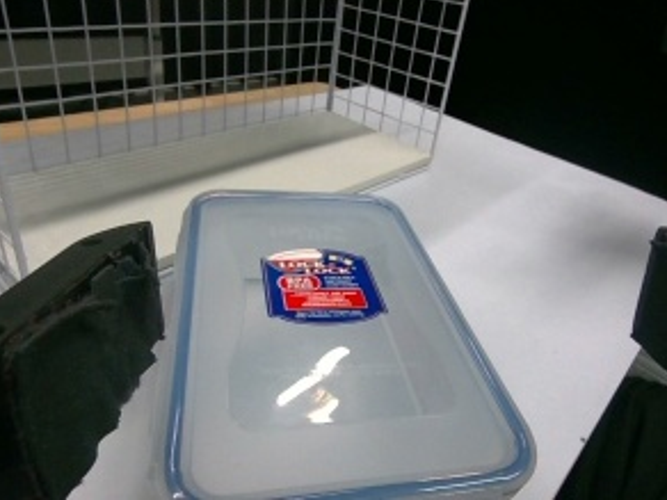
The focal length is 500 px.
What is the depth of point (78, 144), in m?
0.45
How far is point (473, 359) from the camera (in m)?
0.20
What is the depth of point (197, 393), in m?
0.17
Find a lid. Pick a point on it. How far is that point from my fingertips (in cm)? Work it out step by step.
Where the fingertips would meet: at (396, 235), depth ≈ 11.2 cm
Lid: at (325, 339), depth ≈ 19.8 cm
Forward = object depth - fingertip depth = 19.8 - 11.2 = 8.6 cm
Right of the fingertips ≈ -2.0 cm
Down from the fingertips ≈ 4.3 cm
Distance = √(forward² + right² + down²) = √(8.6² + (-2.0)² + 4.3²) = 9.8 cm
